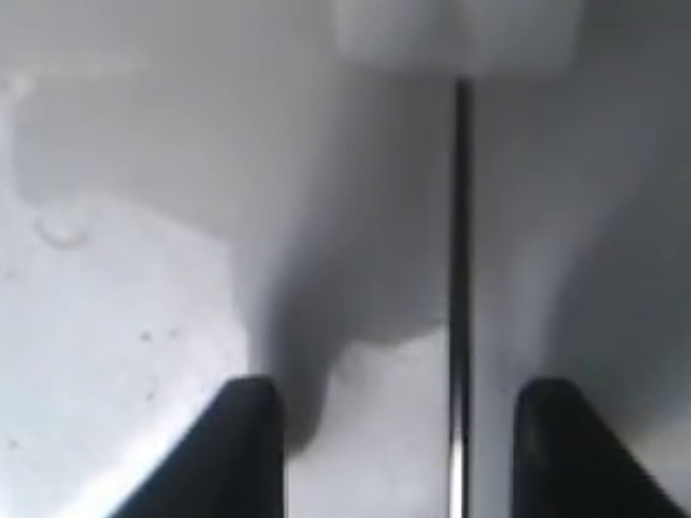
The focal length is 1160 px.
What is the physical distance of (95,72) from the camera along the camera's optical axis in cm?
11.5

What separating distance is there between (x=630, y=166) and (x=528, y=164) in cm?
1.0

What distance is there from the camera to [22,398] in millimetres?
130

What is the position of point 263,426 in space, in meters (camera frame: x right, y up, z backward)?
(-0.007, -0.015, -0.105)

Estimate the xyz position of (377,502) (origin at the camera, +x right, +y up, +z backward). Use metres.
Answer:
(0.004, -0.027, -0.131)

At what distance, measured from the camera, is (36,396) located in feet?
0.427

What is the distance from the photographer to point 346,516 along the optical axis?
13.3cm

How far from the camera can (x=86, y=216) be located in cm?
12.1

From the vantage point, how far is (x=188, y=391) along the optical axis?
12.8 cm

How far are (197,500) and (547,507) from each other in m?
0.028

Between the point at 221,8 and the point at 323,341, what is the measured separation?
3.7cm

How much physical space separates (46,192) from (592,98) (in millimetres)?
56

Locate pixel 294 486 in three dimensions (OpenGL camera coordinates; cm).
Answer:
(-0.6, -2.5, -13.2)

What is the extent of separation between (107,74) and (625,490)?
2.46 inches

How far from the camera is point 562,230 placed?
118mm

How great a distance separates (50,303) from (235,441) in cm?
3.5

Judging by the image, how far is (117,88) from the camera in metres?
0.116

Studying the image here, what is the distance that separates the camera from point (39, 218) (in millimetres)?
122
